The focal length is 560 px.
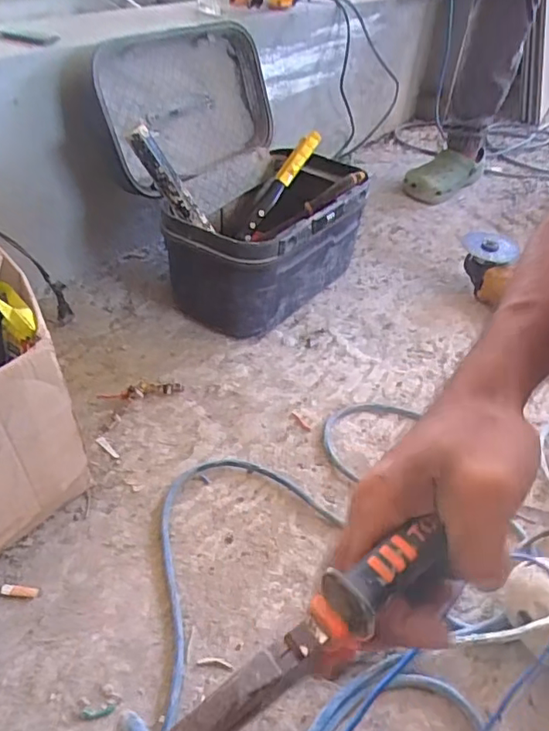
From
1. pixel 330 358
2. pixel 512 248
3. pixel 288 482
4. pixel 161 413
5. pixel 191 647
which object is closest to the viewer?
pixel 191 647

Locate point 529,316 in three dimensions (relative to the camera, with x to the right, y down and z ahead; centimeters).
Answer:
(13.2, -2.5, 28.7)

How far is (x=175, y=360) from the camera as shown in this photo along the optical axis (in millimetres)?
798

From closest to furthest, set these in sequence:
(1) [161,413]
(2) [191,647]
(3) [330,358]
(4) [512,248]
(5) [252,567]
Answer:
(2) [191,647] → (5) [252,567] → (1) [161,413] → (3) [330,358] → (4) [512,248]

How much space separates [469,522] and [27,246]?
0.79 meters

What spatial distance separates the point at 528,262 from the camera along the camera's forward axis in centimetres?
31.8

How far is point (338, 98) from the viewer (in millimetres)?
1207

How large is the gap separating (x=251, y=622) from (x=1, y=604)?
236 millimetres

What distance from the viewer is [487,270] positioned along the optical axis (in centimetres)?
91.2

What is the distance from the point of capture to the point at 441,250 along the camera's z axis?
1068 millimetres

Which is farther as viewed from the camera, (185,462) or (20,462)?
(185,462)

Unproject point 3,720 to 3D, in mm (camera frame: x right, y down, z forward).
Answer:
(-223, 292, 456)

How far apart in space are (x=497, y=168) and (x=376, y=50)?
15.33 inches

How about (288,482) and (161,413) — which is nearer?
(288,482)

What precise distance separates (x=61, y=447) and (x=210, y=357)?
299 mm

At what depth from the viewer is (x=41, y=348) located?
47.9cm

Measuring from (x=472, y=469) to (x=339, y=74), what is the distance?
44.02 inches

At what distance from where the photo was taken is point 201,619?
532 millimetres

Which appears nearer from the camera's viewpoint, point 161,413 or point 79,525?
point 79,525

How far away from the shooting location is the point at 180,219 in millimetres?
755

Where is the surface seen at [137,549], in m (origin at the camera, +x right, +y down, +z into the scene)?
(-0.143, 0.192, 0.577)

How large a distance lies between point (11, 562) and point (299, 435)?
13.80 inches

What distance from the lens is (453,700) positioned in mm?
485
